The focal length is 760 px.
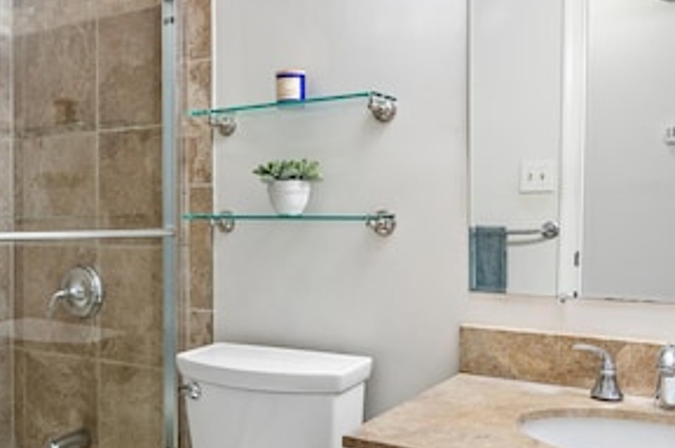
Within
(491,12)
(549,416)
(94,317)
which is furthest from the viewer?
(94,317)

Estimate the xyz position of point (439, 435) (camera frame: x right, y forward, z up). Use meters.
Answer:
(0.16, 1.24, -0.34)

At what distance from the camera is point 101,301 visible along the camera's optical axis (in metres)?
2.03

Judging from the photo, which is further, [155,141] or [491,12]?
[155,141]

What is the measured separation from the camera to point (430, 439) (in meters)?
1.21

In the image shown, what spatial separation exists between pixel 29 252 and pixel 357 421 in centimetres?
95

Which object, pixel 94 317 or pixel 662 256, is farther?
pixel 94 317

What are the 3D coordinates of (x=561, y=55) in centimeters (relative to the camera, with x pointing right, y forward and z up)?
(44, 164, 33)

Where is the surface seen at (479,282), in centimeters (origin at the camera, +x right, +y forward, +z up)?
(30, 170, -13)

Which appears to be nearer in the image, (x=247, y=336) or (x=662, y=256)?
(x=662, y=256)

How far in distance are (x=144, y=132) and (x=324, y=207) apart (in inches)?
22.6

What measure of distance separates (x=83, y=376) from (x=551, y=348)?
1.22m

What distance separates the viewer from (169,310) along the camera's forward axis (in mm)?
2078

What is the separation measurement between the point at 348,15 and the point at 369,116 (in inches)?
9.8

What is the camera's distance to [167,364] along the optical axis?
2.08 m

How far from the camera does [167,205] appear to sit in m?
2.07

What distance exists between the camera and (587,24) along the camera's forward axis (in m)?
1.62

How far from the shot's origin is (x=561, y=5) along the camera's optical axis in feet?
5.39

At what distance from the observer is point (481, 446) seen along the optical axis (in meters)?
1.19

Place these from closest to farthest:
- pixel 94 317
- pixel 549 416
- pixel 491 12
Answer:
pixel 549 416
pixel 491 12
pixel 94 317

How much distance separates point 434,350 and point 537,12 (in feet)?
2.42

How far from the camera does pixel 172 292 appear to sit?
208cm

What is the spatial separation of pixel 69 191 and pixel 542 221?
121cm
